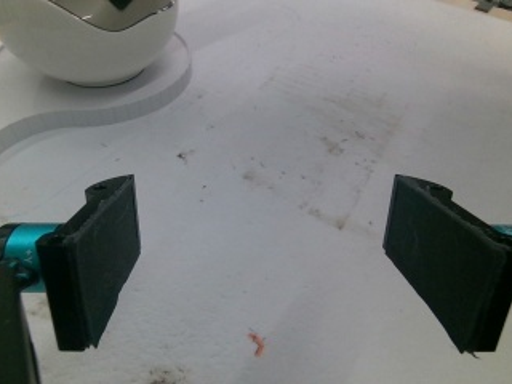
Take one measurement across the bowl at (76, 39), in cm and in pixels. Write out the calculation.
Actual size ≈ 11.1 cm
Edge pixels: (4, 43), (167, 43)
Apparent size = 167 − 4 = 163 px
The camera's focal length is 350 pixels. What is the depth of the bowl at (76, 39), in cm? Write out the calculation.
Depth = focal length × actual size / apparent size = 350 × 11.1 / 163 = 23.8 cm
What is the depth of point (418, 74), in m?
0.36
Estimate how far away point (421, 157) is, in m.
0.27
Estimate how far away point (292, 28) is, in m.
0.41
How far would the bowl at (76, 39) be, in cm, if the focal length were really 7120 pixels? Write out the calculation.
Depth = focal length × actual size / apparent size = 7120 × 11.1 / 163 = 484.9 cm
